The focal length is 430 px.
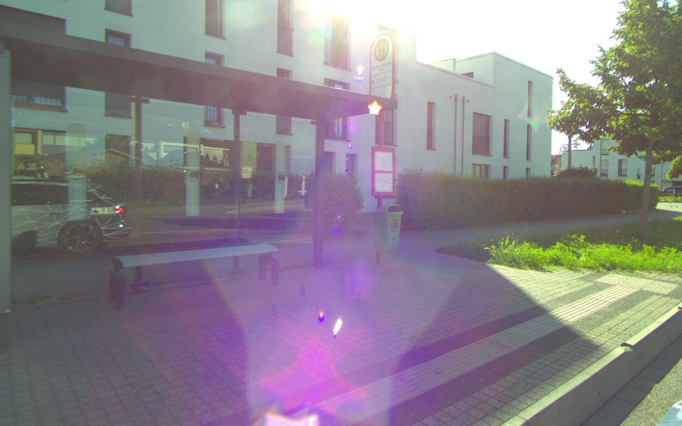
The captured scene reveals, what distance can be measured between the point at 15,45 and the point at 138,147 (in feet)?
5.72

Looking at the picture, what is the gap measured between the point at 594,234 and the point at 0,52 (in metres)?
12.2

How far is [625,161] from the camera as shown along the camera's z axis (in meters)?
59.4

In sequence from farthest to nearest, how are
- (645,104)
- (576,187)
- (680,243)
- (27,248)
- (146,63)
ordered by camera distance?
(576,187) → (645,104) → (680,243) → (27,248) → (146,63)

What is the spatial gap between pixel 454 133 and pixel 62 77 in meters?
21.0

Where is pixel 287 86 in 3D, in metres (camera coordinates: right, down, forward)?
(-0.56, -1.28, 4.47)

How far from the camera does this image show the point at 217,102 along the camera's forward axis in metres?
5.50

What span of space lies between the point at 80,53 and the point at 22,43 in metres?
0.38

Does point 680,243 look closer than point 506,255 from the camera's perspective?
No

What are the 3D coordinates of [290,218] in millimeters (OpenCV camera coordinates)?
(-1123, 121, 9617)

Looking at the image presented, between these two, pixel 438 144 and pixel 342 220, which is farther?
pixel 438 144

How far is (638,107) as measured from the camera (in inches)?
459

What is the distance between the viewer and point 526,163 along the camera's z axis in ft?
94.3

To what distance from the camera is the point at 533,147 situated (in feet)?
96.4

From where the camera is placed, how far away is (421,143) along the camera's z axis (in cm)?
2122

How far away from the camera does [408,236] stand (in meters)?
10.4

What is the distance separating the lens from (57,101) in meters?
11.4

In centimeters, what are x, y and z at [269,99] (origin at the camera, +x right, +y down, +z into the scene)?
(-87, -133, 521)

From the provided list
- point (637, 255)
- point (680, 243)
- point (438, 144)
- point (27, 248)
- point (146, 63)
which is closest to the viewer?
point (146, 63)

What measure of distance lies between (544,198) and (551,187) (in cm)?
78

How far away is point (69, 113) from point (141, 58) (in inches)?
382

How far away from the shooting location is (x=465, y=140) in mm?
23655
